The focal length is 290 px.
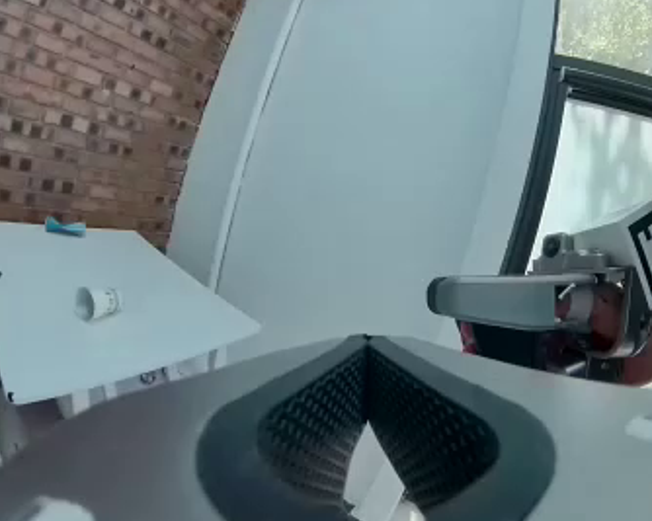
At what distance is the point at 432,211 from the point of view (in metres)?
0.778

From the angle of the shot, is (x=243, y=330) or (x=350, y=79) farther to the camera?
(x=350, y=79)

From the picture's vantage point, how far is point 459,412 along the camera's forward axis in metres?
0.068

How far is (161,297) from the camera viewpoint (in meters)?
0.796

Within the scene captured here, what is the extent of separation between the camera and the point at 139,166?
1155mm

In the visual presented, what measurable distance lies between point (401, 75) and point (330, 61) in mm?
290

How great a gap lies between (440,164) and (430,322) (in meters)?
0.452

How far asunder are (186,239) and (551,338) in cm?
142.8

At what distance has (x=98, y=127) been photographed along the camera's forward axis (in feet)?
3.094

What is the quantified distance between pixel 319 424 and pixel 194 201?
1394 mm

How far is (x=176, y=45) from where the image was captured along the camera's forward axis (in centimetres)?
100.9

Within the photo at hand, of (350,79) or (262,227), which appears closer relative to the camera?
(350,79)

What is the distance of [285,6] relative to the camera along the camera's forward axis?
3.269 ft

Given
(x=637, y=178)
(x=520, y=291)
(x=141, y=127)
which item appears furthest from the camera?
(x=141, y=127)

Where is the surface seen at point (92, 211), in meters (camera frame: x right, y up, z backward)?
(-0.965, 0.156, -1.067)

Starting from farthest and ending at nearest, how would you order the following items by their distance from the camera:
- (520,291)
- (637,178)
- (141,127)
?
1. (141,127)
2. (637,178)
3. (520,291)

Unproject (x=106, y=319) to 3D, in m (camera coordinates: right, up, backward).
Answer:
(-0.491, -0.148, -0.609)

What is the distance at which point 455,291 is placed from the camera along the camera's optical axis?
0.591 ft

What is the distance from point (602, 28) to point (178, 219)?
6.671 feet

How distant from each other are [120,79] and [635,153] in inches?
76.99

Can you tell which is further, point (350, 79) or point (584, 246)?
point (350, 79)

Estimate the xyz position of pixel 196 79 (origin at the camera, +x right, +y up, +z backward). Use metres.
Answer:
(-0.630, 0.805, -1.159)

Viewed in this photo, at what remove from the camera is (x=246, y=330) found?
0.792 m
